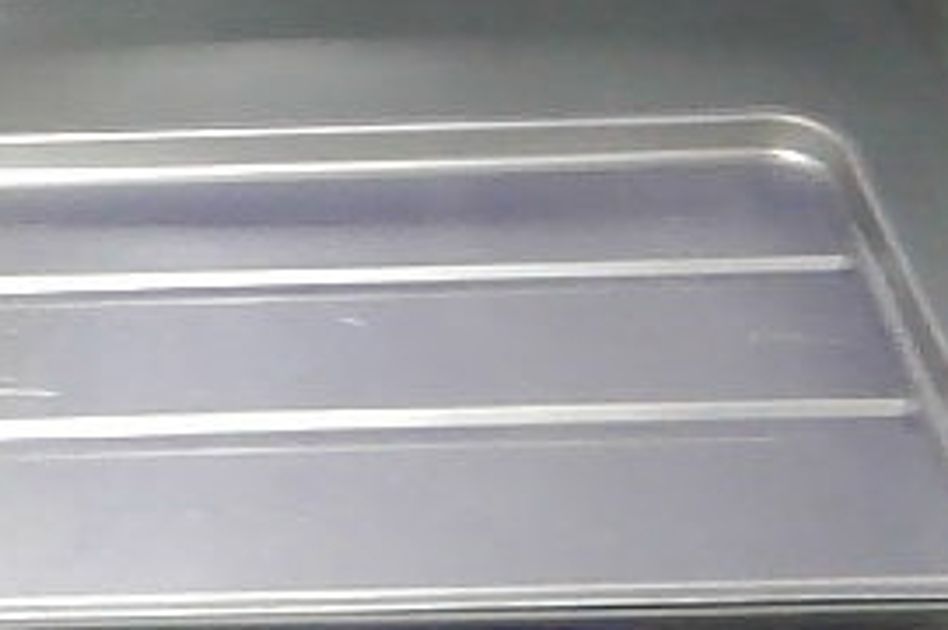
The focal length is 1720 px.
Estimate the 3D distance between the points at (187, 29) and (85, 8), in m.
0.033
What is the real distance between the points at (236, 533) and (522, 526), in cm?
5.4
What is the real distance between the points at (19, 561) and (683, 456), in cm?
12.9
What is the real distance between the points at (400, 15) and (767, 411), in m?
0.175
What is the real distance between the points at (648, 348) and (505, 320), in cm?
3.1
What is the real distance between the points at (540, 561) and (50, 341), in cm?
11.6
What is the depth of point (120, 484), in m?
0.332
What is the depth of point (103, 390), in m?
0.354
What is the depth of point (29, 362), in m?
0.361
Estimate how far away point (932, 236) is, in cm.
39.7
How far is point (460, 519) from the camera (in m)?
0.324
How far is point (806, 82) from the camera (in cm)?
45.1
